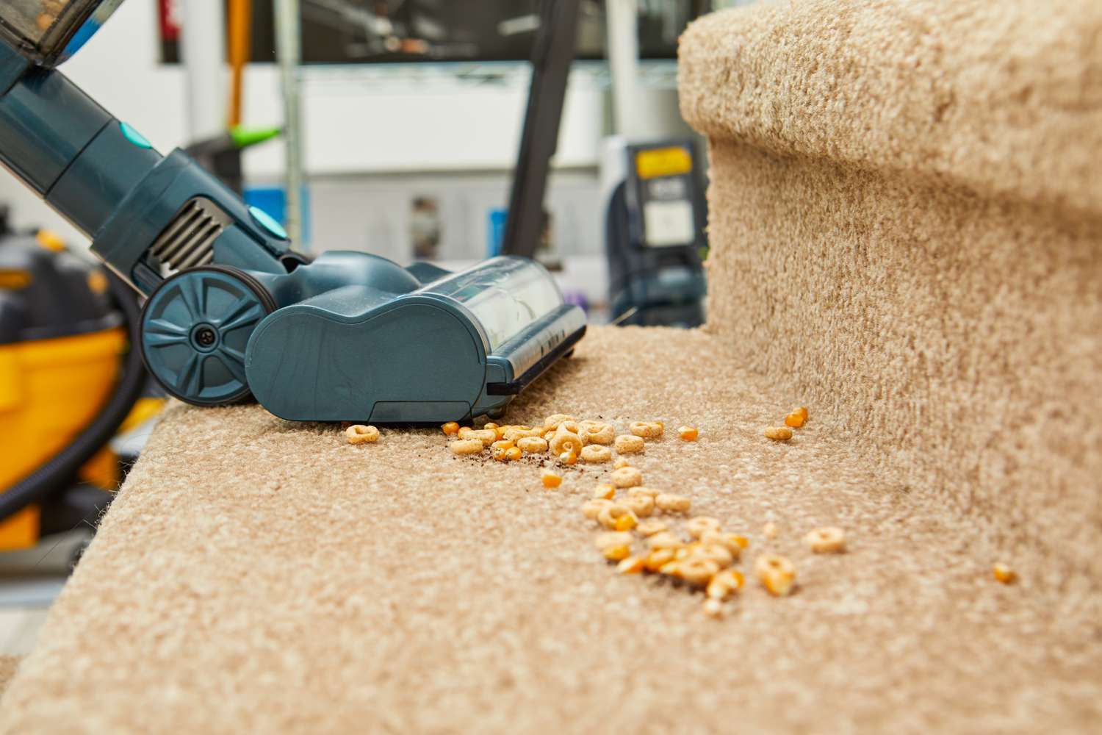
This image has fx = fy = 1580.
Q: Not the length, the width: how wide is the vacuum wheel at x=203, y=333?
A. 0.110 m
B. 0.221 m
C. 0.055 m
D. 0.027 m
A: C
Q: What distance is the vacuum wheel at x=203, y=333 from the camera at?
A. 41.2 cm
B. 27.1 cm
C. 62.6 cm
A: C
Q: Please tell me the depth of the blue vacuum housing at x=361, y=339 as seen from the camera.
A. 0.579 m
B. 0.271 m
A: A
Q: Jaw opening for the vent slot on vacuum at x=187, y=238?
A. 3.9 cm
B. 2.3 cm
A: B
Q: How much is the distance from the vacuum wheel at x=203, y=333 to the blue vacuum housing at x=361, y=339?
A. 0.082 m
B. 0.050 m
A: A
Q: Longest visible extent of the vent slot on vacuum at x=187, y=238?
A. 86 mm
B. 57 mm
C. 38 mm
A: C
